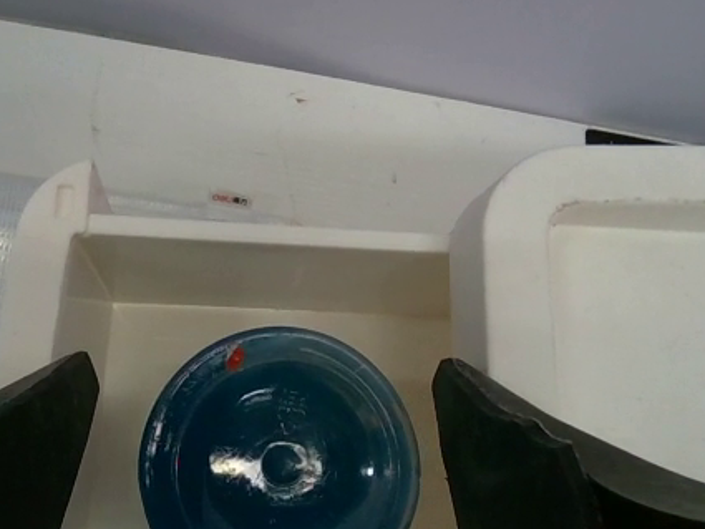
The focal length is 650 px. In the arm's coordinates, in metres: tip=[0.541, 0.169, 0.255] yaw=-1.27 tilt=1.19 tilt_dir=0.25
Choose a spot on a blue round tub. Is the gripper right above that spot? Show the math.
Blue round tub: pixel (277, 466)
Spot straight below the gripper: (263, 374)
Offset right in the image ≈ 0.004 m
Offset up in the image ≈ -0.021 m
Image right, in the arm's axes = (cos(yaw), sin(yaw)) = (cos(-1.27), sin(-1.27)) = (0.296, -0.955)
Image up, in the arm's axes = (-sin(yaw), cos(yaw)) = (0.955, 0.296)
Move = offset right × image right + offset up × image up = 0.004 × (0.296, -0.955) + (-0.021) × (0.955, 0.296) = (-0.019, -0.010) m
Target = tip + move = (0.541, 0.169) + (-0.019, -0.010) = (0.522, 0.159) m
Length of the move = √((-0.019)² + (-0.010)²) = 0.021 m
Lined up (within 0.02 m)? 0.021 ≥ 0.02, so no
